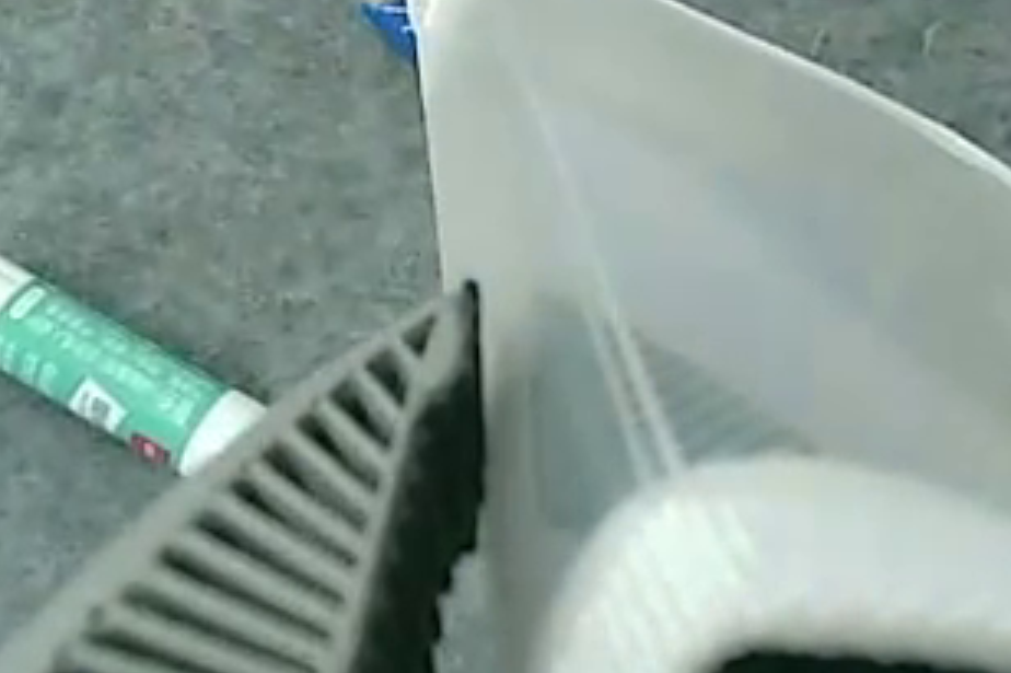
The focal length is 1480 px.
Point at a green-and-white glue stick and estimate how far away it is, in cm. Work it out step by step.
Position in the image: (100, 359)
Edges: (66, 412), (116, 323)
Size in pixels = sqrt((116 - 66)**2 + (412 - 323)**2) = 102 px
Physical size ~ 2.1 cm
Depth = focal length * physical size / size in pixels = 1480 * 2.1 / 102 = 30.5 cm
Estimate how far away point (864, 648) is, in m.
0.093
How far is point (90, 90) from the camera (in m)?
0.353
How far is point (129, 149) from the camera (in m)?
0.348
